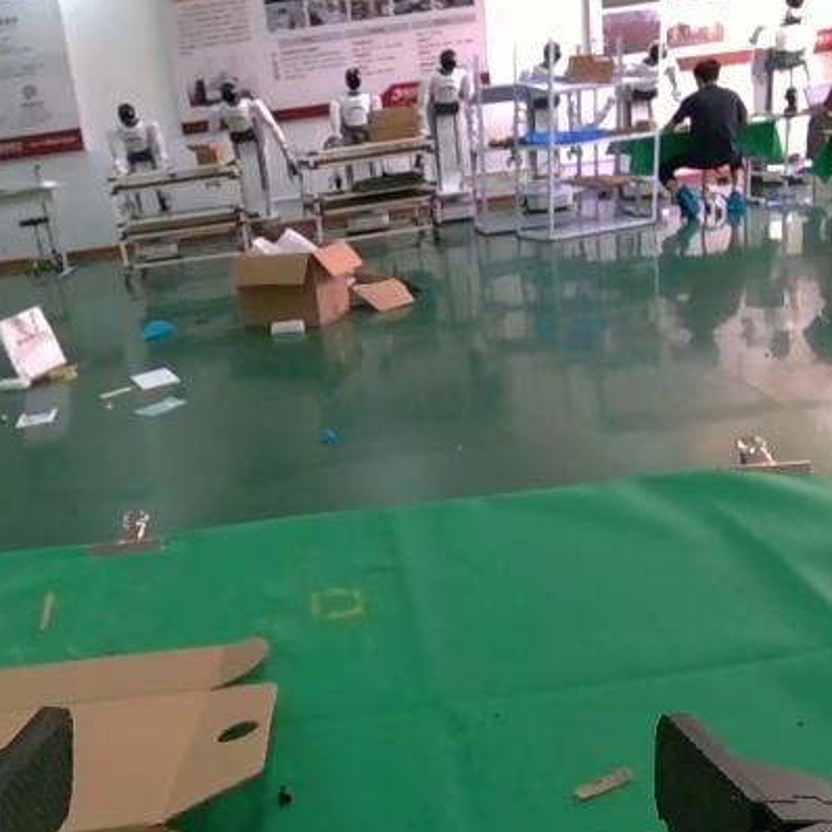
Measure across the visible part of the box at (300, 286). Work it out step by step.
True span ≈ 59.2 cm
Edges: (238, 293), (348, 282)
Span in pixels = √((348 - 238)² + (293 - 282)²) = 111 px
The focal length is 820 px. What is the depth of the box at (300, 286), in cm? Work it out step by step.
Depth = focal length × true span / span in pixels = 820 × 59.2 / 111 = 437.3 cm
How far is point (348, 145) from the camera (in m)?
6.573
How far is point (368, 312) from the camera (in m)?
4.844
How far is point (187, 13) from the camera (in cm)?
616.1
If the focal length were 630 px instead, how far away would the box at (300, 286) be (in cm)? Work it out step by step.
Depth = focal length × true span / span in pixels = 630 × 59.2 / 111 = 336.0 cm
